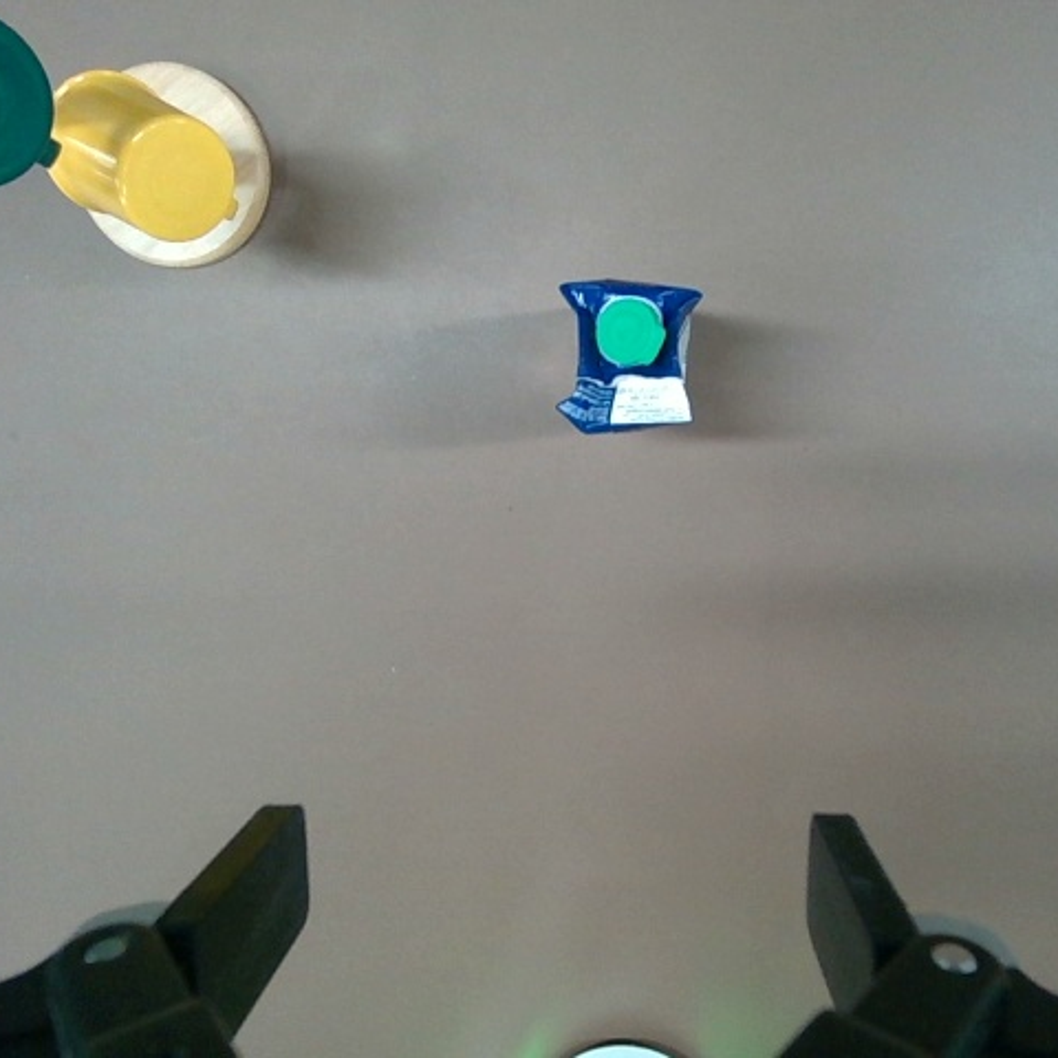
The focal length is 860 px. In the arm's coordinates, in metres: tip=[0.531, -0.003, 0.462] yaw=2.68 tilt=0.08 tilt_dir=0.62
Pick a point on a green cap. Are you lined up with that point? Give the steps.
Green cap: pixel (629, 320)
Spot straight below the gripper: (623, 522)
Error right in the image ~ 0.009 m
Error up in the image ~ 0.125 m
Image right, in the arm's axes = (cos(yaw), sin(yaw)) = (cos(2.68), sin(2.68)) = (-0.895, 0.445)
Image up, in the arm's axes = (-sin(yaw), cos(yaw)) = (-0.445, -0.895)
Move = error right * image right + error up * image up = 0.009 * (-0.895, 0.445) + 0.125 * (-0.445, -0.895) = (-0.064, -0.108) m
Goal = tip + move = (0.531, -0.003) + (-0.064, -0.108) = (0.467, -0.111) m
Distance to move = sqrt((-0.064)**2 + (-0.108)**2) = 0.126 m
Lined up (within 0.02 m)? 0.126 >= 0.02, so no
